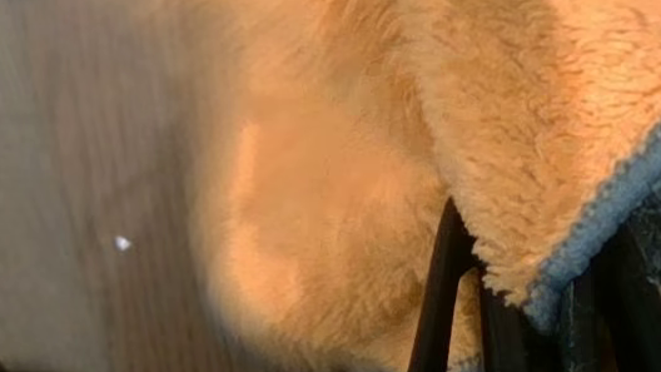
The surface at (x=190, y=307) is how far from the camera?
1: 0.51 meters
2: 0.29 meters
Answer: 1
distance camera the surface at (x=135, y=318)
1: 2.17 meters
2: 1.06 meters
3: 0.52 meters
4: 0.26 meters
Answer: 3
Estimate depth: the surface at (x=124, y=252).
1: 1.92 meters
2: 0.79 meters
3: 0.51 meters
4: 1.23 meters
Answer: 3
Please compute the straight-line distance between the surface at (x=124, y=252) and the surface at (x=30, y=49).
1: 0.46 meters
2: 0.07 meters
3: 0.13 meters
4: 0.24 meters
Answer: 3
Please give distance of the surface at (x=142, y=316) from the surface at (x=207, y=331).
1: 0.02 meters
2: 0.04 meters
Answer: 2
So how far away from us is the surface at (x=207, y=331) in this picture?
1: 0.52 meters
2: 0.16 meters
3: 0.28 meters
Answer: 1
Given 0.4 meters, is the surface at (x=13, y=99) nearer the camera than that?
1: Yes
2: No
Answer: 2
